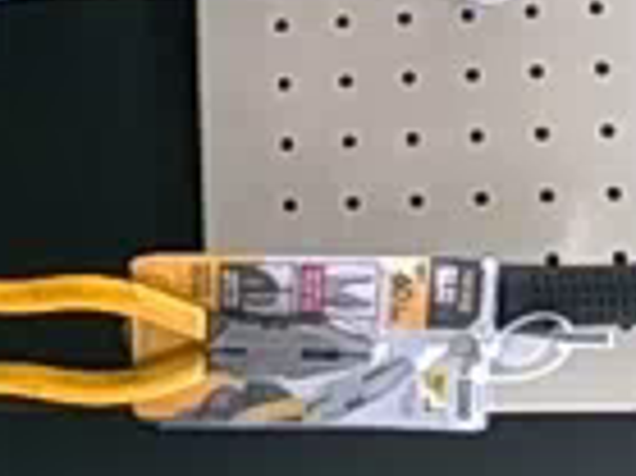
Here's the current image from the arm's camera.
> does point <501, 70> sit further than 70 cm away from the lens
no
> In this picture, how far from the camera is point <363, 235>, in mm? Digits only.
472
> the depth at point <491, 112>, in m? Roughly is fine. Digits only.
0.48
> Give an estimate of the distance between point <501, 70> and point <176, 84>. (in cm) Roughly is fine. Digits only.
15
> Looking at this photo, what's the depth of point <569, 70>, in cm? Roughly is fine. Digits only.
48
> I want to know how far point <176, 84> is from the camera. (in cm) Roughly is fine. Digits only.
50
